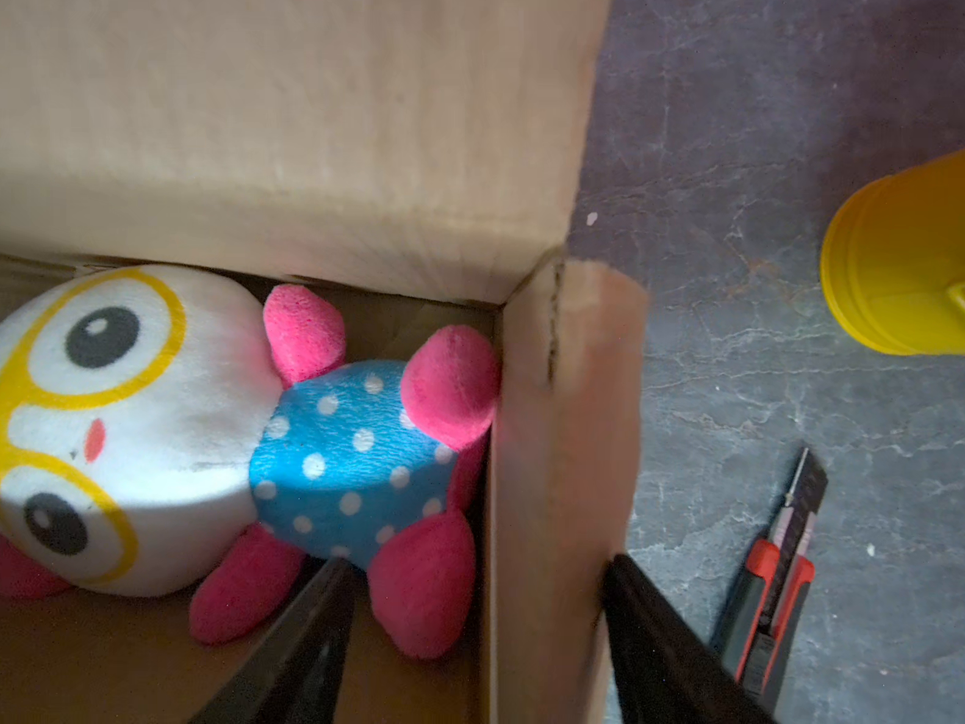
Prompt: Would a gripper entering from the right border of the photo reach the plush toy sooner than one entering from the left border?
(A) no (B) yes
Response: (A) no

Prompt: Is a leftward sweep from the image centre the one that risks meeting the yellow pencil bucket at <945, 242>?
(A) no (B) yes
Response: (A) no

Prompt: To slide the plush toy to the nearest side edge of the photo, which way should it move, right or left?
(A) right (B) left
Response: (B) left

